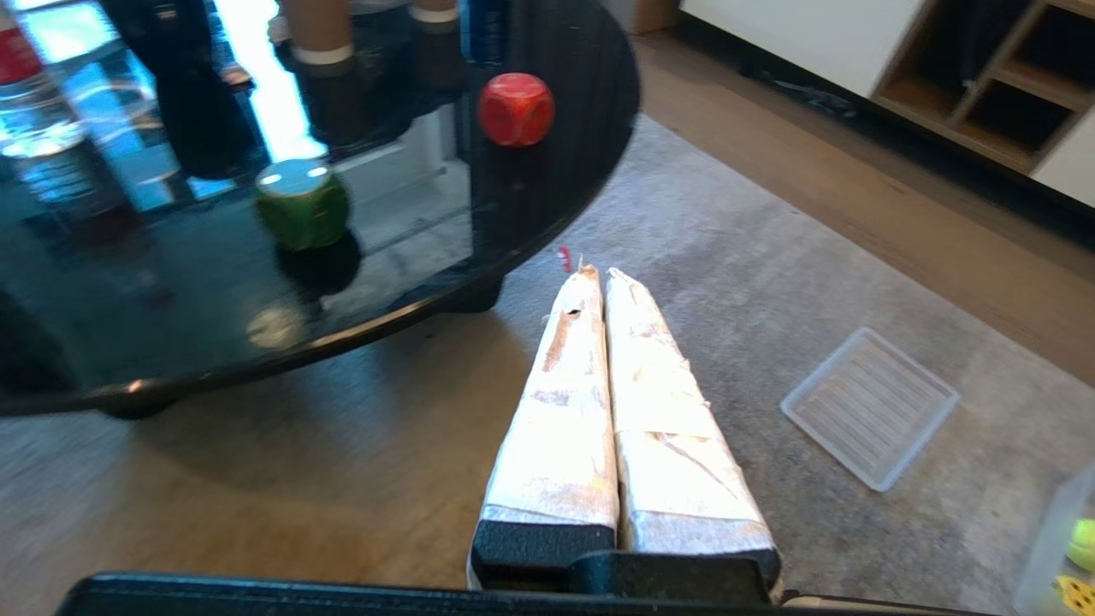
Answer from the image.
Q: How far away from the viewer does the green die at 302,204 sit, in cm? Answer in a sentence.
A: Seen from the camera, the green die at 302,204 lies at a depth of 37.3 cm.
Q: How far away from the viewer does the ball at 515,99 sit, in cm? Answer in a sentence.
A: Seen from the camera, the ball at 515,99 lies at a depth of 46.9 cm.
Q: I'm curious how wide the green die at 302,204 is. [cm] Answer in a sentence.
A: For the green die at 302,204, the width is 6.1 cm.
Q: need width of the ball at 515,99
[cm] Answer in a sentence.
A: From the image, the width of the ball at 515,99 is estimated at 6.8 cm.
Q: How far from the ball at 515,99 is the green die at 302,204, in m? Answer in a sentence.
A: The Euclidean distance from the green die at 302,204 to the ball at 515,99 measures 0.200 m.
